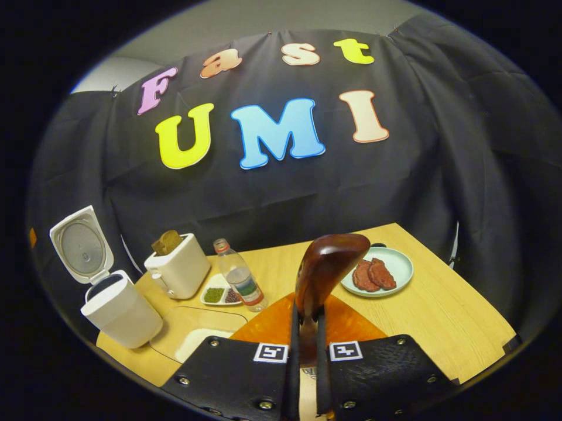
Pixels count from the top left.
pixel of the wooden table - (445, 315)
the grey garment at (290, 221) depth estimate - not visible
pixel of the white toaster - (179, 268)
